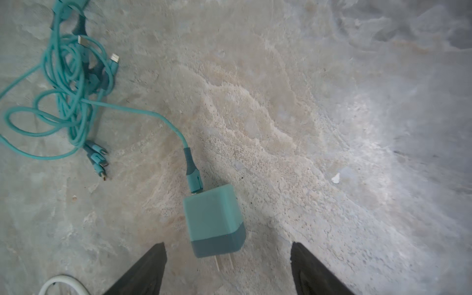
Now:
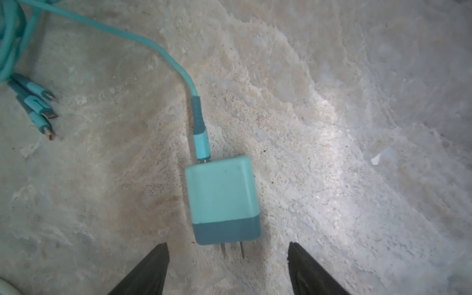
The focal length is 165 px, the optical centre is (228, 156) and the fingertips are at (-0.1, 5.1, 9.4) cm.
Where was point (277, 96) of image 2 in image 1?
[247, 135]
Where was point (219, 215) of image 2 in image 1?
[205, 231]
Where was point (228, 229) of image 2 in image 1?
[215, 244]
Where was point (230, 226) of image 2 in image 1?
[216, 241]
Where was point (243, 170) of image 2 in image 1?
[222, 197]
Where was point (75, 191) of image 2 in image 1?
[119, 215]
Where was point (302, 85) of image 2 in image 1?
[265, 124]
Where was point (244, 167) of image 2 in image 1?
[224, 194]
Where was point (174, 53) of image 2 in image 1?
[174, 114]
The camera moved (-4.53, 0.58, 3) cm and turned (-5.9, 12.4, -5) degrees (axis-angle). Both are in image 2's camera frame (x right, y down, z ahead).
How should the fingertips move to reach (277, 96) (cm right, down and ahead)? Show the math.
In image 1: (247, 135)
Lens distortion: small
Corrected for the turn = (247, 135) rotated by (5.9, -12.4, 5) degrees = (214, 118)
Parallax in x = 214 - 277 = -63 px
Pixels from centre = 214 - 228 = -14 px
Depth = (focal length · move right - pixels from centre · move ahead) / parallax = (165 · (-4.53) - (-14) · 3) / (-63) = (-747.45 - (-42)) / (-63) = -705.45 / (-63) = 11.2 cm
Right of the camera ≈ 3.4 cm
Down from the camera ≈ -3.8 cm
From the fingertips = (right, down, depth) - fingertips = (3.4, -3.8, 11.2) - (-0.1, 5.1, 9.4) = (3.5, -8.9, 1.8) cm
Would closing now pinch that exact spot? no
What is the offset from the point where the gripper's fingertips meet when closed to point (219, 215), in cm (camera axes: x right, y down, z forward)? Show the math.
In image 1: (205, 231)
Lens distortion: small
Corrected for the turn = (205, 231) rotated by (5.9, -12.4, 5) degrees = (163, 211)
Parallax in x = 163 - 219 = -56 px
Pixels from centre = 163 - 228 = -65 px
Depth = (focal length · move right - pixels from centre · move ahead) / parallax = (165 · (-4.53) - (-65) · 3) / (-56) = (-747.45 - (-195)) / (-56) = -552.45 / (-56) = 9.9 cm
Right of the camera ≈ -0.5 cm
Down from the camera ≈ 3.3 cm
From the fingertips = (right, down, depth) - fingertips = (-0.5, 3.3, 9.9) - (-0.1, 5.1, 9.4) = (-0.4, -1.8, 0.5) cm
Would closing now pinch that exact spot? maybe
